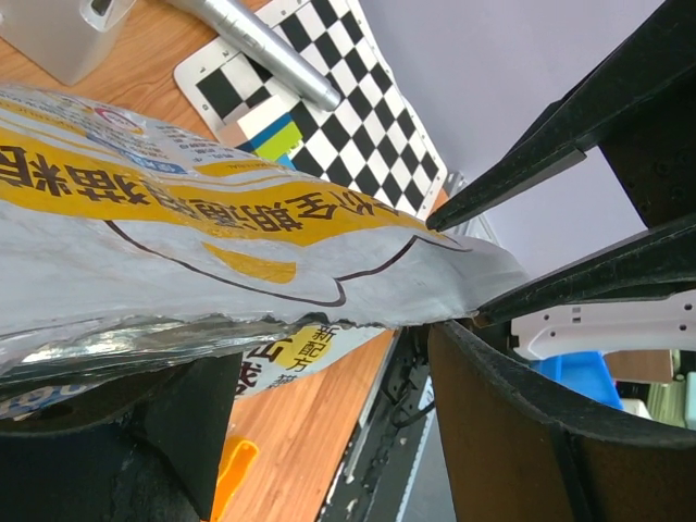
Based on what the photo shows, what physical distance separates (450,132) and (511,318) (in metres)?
0.654

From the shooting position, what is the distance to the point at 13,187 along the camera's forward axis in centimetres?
8.6

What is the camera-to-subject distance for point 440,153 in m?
0.783

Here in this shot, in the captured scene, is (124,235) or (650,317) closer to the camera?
(124,235)

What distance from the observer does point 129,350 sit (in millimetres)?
77

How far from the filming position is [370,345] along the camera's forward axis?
55.3 cm

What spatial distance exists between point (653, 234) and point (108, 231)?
13.2 centimetres

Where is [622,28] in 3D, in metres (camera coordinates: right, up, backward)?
(0.326, 0.275, -0.561)

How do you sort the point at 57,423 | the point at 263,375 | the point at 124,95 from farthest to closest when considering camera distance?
the point at 124,95 → the point at 263,375 → the point at 57,423

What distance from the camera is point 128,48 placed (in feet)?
1.221

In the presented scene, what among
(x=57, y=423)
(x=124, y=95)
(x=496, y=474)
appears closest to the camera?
(x=57, y=423)

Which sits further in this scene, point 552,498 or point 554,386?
point 554,386

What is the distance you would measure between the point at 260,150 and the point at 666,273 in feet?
1.148

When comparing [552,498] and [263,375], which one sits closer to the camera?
[552,498]

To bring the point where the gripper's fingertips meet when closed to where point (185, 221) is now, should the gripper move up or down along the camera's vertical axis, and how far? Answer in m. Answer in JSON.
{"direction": "up", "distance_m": 0.028}

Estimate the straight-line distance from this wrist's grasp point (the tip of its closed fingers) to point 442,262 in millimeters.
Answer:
40

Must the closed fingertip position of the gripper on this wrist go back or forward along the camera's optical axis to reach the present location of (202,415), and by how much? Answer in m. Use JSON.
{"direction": "back", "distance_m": 0.045}

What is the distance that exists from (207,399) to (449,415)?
60 millimetres

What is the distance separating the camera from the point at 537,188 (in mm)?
766

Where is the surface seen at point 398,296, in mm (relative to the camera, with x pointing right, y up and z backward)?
(13, -9, -126)

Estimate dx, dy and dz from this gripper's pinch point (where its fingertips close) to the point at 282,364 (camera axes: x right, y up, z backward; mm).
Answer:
(-25, -27, -57)

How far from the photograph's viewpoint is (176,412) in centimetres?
8.7

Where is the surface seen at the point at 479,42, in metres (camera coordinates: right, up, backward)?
(0.175, 0.292, -0.633)

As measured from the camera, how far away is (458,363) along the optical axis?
0.370ft

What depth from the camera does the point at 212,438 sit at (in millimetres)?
114

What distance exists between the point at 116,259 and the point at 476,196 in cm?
10.2

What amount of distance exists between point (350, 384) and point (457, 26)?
0.484 metres
